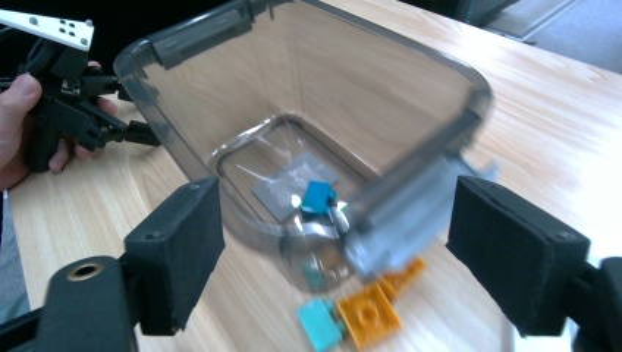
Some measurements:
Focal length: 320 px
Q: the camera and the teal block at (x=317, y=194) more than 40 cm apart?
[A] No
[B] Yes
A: [A]
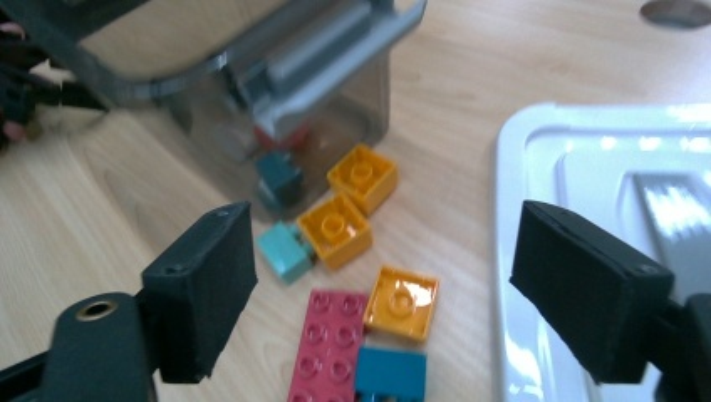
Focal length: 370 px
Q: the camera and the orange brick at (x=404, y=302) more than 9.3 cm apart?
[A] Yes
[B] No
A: [A]
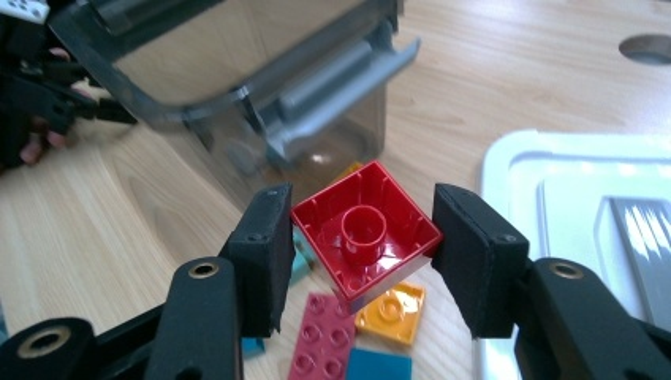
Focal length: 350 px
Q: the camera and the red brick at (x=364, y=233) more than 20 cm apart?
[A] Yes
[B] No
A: [B]
